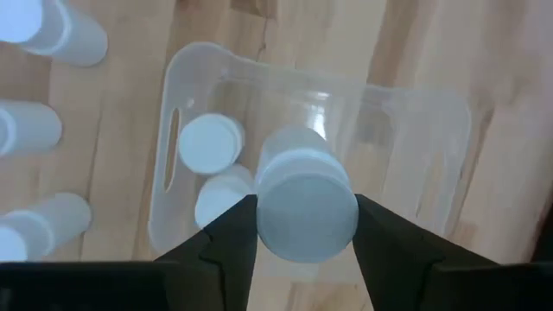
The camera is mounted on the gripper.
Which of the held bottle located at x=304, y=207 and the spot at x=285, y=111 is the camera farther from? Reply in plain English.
The spot at x=285, y=111, it's more distant.
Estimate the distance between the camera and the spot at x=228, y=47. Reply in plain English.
The spot at x=228, y=47 sits about 23.9 cm away.
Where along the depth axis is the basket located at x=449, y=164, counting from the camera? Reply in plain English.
The basket located at x=449, y=164 sits about 27.3 cm away.
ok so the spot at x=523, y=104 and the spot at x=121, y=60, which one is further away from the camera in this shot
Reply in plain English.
I think the spot at x=523, y=104.
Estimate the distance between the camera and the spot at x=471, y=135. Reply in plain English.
It's about 27.1 cm away.
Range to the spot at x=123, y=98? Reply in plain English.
Its depth is about 23.7 cm.
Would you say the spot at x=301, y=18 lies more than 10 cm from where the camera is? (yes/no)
Yes.
